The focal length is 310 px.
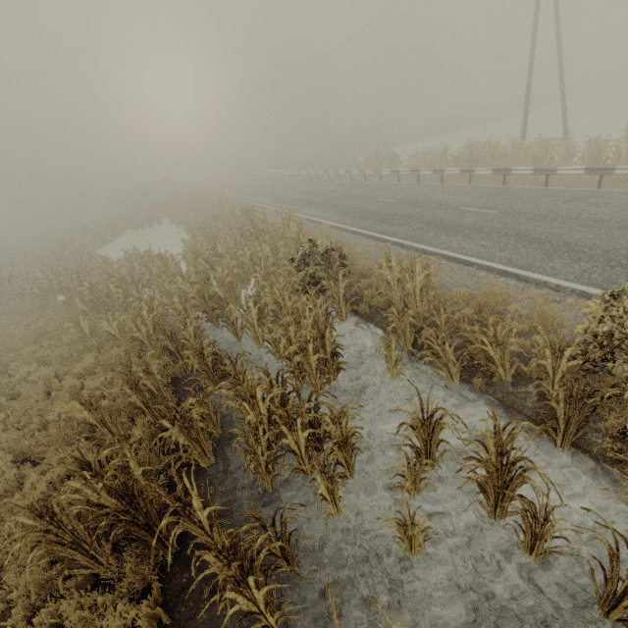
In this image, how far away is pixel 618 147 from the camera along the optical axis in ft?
48.8

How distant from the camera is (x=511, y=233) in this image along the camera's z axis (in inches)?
414

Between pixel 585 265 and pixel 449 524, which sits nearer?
pixel 449 524

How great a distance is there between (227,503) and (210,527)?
4.08ft

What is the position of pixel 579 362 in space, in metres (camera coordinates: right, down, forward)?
(3.76, 0.69, 4.45)

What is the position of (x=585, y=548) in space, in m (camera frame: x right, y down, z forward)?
(3.40, 2.93, 3.93)

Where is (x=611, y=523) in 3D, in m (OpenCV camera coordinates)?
(3.86, 2.72, 4.07)

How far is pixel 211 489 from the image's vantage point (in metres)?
5.67

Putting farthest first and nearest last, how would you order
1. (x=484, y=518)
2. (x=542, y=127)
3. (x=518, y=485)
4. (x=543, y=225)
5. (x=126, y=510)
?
(x=542, y=127) → (x=543, y=225) → (x=484, y=518) → (x=126, y=510) → (x=518, y=485)

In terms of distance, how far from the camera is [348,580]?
13.6ft

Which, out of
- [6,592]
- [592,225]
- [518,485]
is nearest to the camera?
[518,485]

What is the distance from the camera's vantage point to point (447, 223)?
12.7m

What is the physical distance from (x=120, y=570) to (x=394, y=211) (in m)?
15.8

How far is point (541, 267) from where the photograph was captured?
848 cm

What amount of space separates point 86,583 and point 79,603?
506mm

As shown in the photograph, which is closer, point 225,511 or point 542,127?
point 225,511

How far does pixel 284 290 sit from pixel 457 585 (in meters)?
6.76

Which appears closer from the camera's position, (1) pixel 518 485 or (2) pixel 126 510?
(1) pixel 518 485
